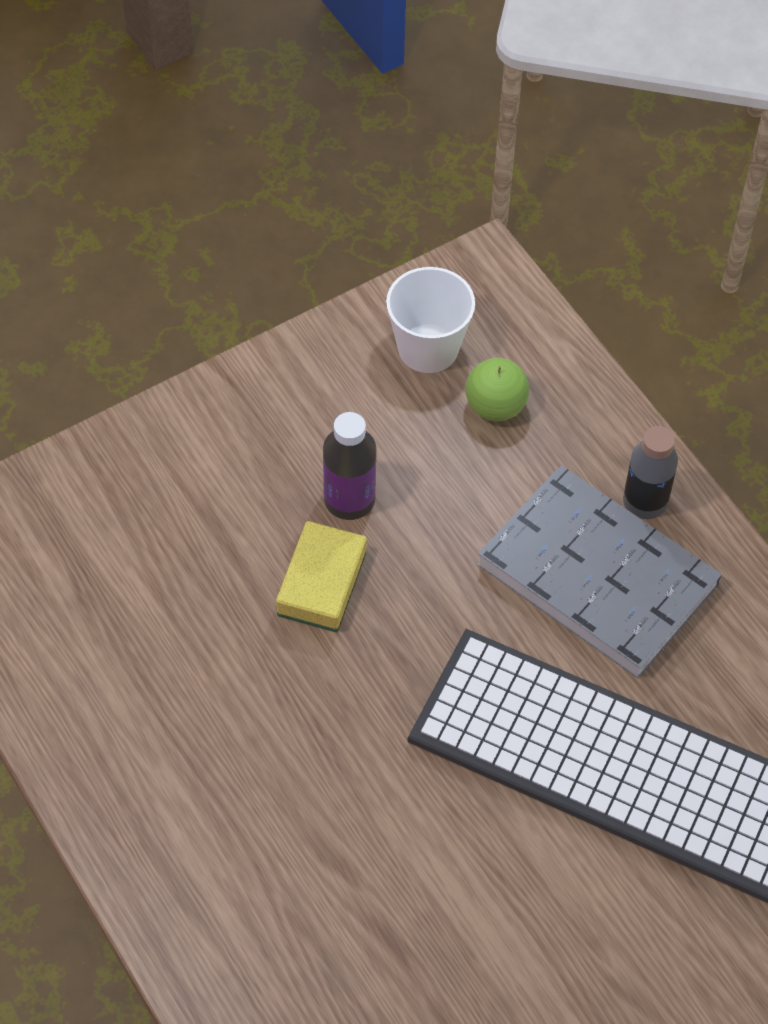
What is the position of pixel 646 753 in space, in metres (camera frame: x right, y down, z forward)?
(0.245, 0.225, 2.039)

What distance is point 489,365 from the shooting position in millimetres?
2219

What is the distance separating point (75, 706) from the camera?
6.809ft

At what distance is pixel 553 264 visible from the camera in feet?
11.567

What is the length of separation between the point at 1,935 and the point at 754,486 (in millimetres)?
1291

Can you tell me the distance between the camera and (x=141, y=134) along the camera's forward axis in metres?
3.657

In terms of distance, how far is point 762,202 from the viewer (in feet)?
11.808

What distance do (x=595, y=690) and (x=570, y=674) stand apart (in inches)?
1.12

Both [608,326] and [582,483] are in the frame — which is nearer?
[582,483]

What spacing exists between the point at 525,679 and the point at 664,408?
4.500 feet

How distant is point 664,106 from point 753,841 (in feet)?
6.500

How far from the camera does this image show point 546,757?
6.679 ft

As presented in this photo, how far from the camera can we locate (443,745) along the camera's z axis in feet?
6.706

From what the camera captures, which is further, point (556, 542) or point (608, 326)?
point (608, 326)

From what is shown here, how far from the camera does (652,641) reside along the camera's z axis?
2.095 m

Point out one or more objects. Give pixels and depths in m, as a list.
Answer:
- sponge (321, 576): 2.118 m

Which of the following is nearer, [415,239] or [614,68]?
[614,68]

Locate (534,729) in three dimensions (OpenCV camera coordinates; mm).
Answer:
(141, 204, 2054)
